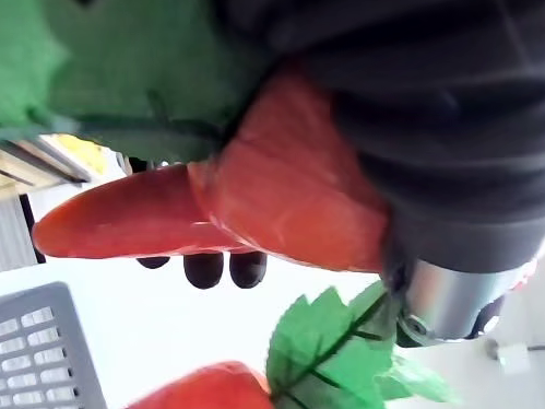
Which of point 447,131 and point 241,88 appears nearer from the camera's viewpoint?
point 447,131

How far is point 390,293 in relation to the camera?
0.094 m

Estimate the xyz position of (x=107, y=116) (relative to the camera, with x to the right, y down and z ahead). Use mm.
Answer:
(-38, -20, 76)

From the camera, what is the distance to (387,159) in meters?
0.065

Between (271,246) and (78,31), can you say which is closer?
(78,31)

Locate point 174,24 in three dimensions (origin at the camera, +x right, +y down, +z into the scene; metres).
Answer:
(-0.020, -0.036, 0.069)

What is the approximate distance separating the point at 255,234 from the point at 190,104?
0.128ft

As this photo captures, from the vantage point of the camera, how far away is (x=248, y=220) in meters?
0.095

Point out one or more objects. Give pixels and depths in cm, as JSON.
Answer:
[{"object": "carrots", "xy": [293, 189], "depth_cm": 8.4}]

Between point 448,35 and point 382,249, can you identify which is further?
point 382,249

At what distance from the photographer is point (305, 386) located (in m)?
0.115

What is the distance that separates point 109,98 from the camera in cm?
7.5

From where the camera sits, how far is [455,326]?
0.291 feet

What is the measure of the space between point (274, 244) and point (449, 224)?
47 mm

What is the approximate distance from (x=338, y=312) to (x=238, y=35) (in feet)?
0.284

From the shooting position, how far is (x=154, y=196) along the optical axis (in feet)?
0.440

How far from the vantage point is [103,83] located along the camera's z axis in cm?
7.2

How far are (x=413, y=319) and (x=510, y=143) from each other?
2.39 inches
